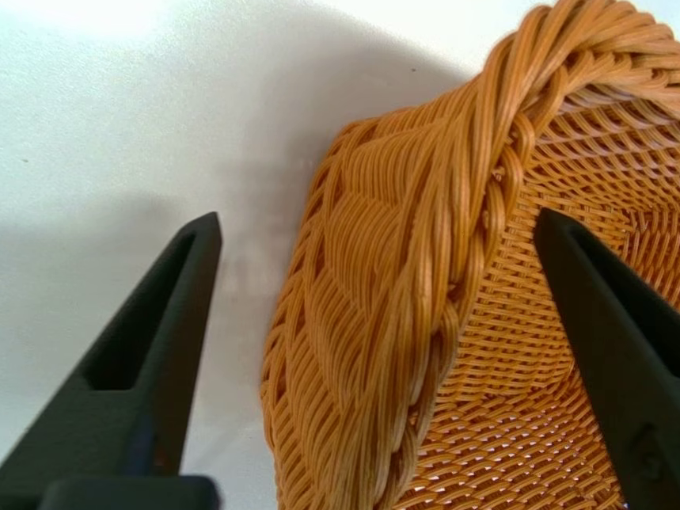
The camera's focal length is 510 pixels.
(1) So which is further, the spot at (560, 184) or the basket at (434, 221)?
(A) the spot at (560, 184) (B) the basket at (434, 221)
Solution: A
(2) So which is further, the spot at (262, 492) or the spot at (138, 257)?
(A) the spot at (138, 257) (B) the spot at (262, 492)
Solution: B
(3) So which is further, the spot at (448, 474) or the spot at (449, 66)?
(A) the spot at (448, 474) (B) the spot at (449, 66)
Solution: A
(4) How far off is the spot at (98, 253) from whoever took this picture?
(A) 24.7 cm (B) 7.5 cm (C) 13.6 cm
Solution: C
